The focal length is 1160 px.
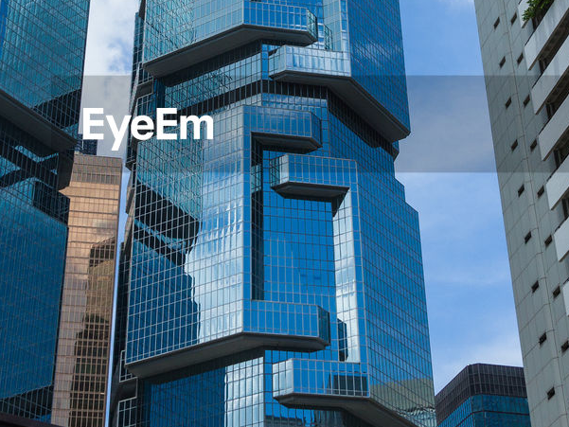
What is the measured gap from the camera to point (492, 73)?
7300 cm

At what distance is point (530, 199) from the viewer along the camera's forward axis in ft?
217

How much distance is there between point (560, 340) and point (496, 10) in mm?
23291

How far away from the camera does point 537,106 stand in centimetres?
6606

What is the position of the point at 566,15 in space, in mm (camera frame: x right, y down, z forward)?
(15618, -10977, 64163)

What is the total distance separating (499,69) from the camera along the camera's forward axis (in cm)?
7213

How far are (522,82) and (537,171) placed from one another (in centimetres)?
624

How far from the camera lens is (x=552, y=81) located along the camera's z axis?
211ft

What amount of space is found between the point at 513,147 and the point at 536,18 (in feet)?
25.2

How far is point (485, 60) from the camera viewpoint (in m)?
74.8

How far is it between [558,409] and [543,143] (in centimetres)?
1438

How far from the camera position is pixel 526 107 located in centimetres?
6773

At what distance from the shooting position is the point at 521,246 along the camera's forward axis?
67331mm

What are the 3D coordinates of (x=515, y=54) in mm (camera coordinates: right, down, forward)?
(13996, -9665, 70280)

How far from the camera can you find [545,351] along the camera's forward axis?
6297 cm

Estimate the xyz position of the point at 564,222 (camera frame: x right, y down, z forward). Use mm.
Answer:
(14571, 443, 61181)
